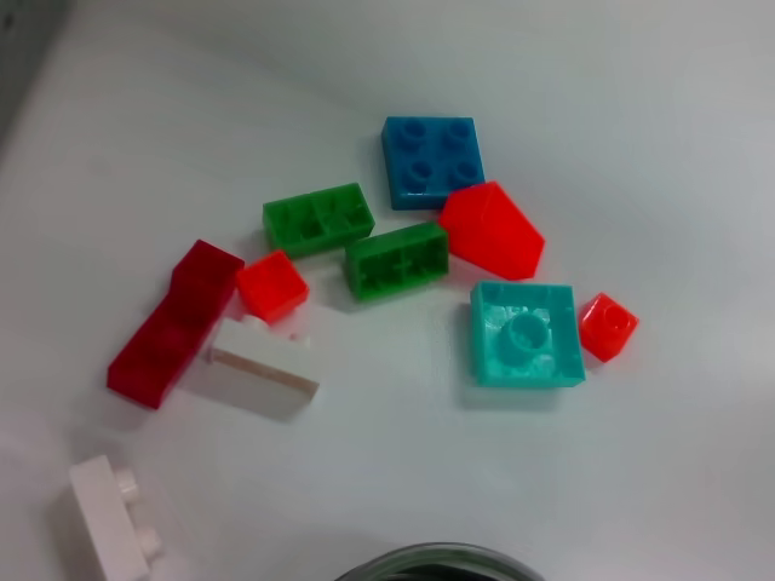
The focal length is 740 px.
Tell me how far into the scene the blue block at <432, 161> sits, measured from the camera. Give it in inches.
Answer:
Approx. 9.8 in
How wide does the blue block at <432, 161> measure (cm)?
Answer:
Approx. 3.3 cm
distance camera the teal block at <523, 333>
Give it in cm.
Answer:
Approx. 23.0 cm
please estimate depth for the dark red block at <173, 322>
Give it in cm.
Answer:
Approx. 20.6 cm
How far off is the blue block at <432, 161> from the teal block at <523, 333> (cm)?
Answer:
Approx. 6.6 cm
